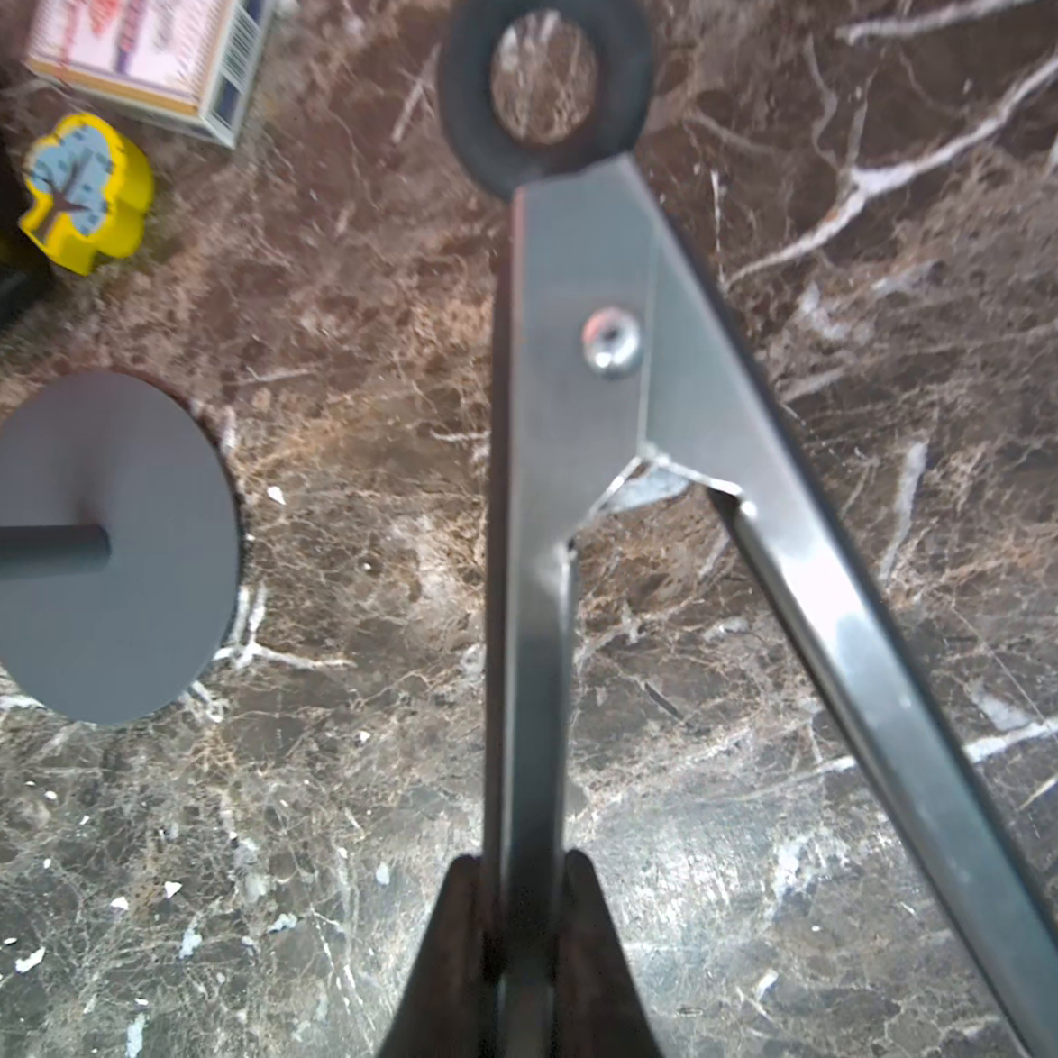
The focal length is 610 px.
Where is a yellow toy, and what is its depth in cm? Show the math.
Location: (85, 169)
Edges: (37, 243), (134, 146)
Size in the image = sqrt((134 - 37)^2 + (243 - 146)^2) = 137 px
Actual size ≈ 5.6 cm
Distance = focal length * actual size / size in the image = 610 * 5.6 / 137 = 24.9 cm
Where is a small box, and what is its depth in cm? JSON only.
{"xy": [145, 41], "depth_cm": 23.5}
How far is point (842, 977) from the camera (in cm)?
20.3
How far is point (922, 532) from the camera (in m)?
0.196
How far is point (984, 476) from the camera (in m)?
0.192
